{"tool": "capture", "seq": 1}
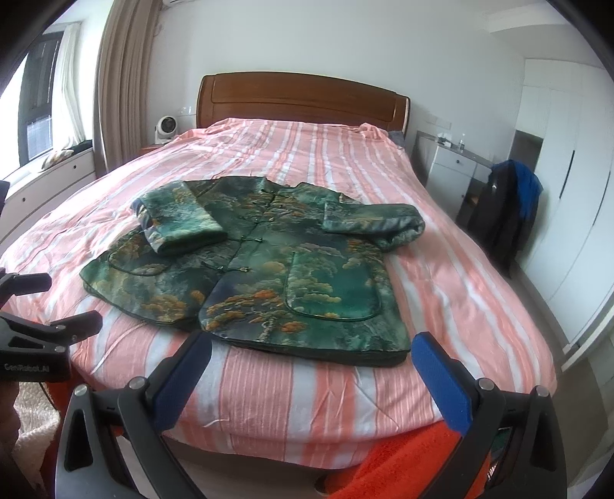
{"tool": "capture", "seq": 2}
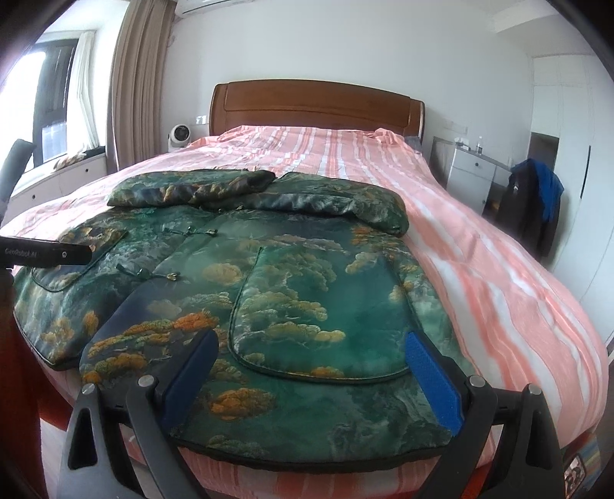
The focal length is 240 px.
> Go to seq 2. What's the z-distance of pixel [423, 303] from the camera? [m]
0.19
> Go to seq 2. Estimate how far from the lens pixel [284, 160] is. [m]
0.98
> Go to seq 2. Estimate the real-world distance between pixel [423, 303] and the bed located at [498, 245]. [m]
0.42
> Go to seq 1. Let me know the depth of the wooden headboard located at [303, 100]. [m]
1.71
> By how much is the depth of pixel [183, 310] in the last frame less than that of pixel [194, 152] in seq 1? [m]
0.94
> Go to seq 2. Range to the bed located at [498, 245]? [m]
0.42
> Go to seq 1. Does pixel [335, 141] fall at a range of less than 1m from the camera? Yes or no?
No.
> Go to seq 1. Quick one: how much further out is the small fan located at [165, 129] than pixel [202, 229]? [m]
1.42
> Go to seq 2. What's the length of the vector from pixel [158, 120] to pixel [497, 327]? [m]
3.17
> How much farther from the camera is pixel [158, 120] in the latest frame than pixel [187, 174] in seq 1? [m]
1.16
